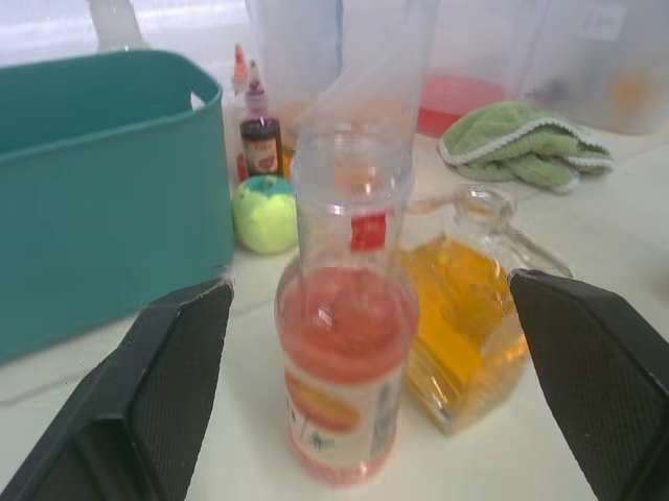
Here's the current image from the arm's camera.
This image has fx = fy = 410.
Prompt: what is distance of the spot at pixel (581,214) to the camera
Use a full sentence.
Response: From where the picture was taken, the spot at pixel (581,214) is about 41.6cm away.

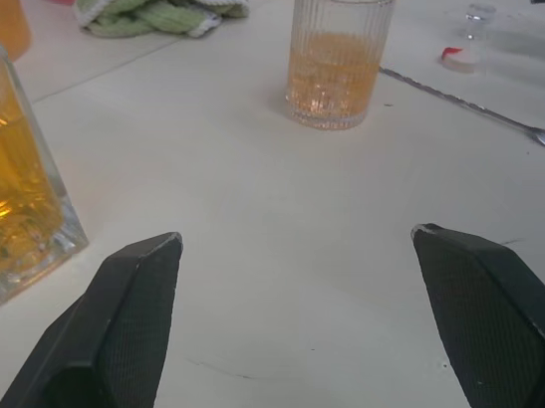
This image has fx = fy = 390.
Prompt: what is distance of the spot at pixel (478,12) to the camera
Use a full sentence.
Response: From where the picture was taken, the spot at pixel (478,12) is about 43.0cm away.

